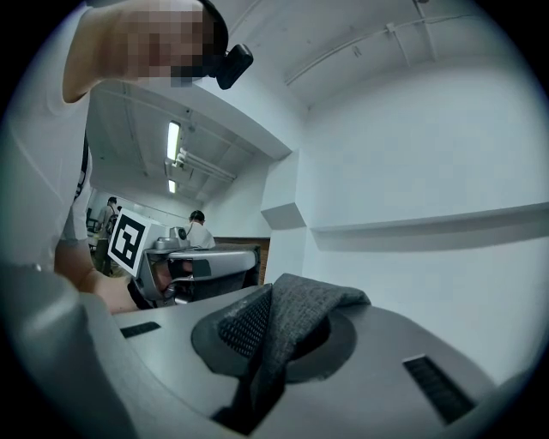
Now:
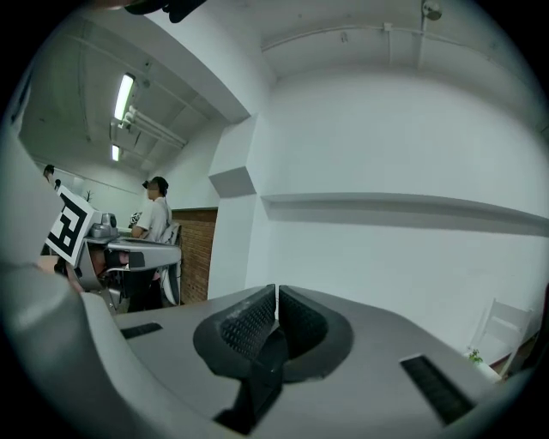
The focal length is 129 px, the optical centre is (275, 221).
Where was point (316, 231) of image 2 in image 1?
[369, 262]
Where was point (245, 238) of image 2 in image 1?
[297, 270]
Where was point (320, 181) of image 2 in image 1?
[369, 210]
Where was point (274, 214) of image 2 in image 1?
[324, 244]
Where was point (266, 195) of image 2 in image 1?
[315, 227]
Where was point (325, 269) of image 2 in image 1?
[378, 301]
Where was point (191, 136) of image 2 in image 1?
[239, 171]
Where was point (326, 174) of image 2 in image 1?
[374, 202]
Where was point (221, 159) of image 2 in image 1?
[271, 196]
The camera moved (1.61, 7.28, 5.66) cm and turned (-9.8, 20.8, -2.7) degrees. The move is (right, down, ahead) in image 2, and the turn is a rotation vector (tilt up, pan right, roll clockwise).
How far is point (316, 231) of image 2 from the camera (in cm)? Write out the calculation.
In image 1: (369, 262)
Lens distortion: too large to triangulate
Depth: about 83.9 cm
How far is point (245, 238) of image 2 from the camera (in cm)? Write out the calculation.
In image 1: (297, 270)
Lens distortion: small
Corrected for the turn = (297, 270) rotated by (9.8, -20.8, 2.7) degrees = (248, 246)
Parallax in y = 246 - 238 = 8 px, too small to triangulate
Depth: about 88.9 cm
